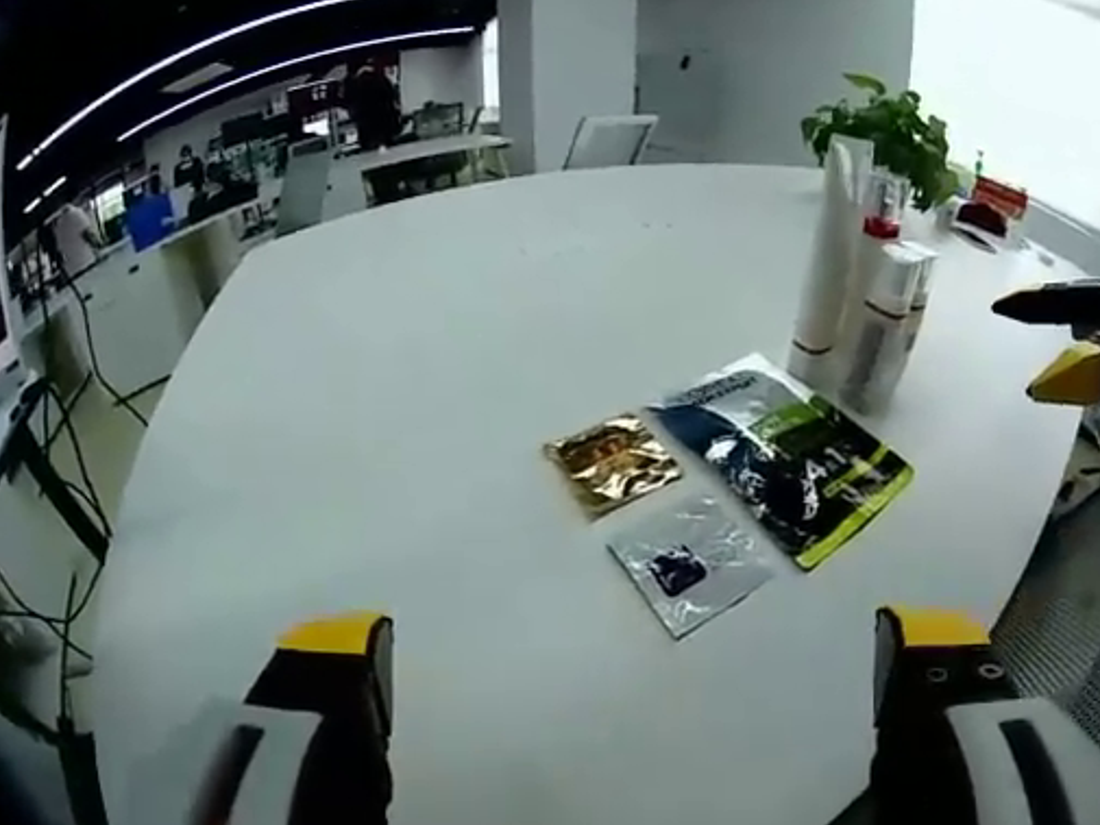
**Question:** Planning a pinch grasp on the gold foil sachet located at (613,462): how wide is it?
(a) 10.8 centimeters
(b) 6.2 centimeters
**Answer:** b

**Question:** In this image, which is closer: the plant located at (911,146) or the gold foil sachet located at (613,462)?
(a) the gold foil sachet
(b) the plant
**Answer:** a

